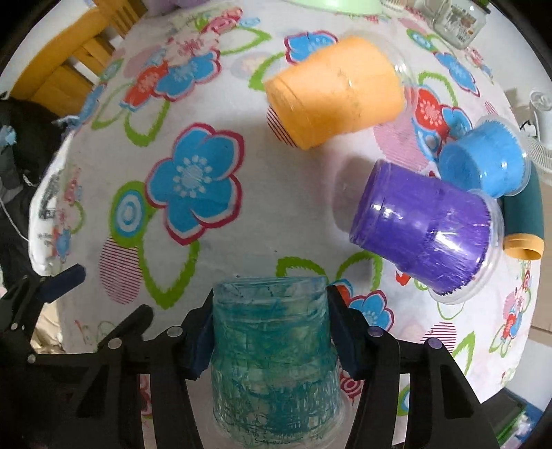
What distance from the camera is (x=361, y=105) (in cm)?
9.8

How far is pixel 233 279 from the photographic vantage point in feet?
0.48

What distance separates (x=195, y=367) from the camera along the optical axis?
6.2cm

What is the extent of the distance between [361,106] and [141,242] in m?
0.19

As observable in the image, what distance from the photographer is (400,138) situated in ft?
0.47

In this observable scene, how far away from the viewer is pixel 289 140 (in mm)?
148

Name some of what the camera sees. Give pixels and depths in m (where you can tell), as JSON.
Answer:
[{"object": "teal cup", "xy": [272, 349], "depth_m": 0.070}, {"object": "glass jar", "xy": [455, 17]}, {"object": "flowered tablecloth", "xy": [214, 114], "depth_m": 0.153}, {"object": "green dish", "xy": [338, 5]}]

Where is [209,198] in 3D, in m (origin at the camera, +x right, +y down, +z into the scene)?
(-0.048, -0.028, 0.149)

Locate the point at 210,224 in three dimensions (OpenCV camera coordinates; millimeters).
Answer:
(-46, -9, 148)

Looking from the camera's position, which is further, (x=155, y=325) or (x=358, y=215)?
(x=155, y=325)

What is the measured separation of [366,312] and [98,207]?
0.26m

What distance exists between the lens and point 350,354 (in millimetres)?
67

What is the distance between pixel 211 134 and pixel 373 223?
137 mm

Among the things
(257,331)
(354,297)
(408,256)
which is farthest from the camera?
(354,297)

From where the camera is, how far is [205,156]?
151mm

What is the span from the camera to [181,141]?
0.502ft

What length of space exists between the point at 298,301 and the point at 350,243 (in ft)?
0.26

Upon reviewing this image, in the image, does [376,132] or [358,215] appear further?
[376,132]
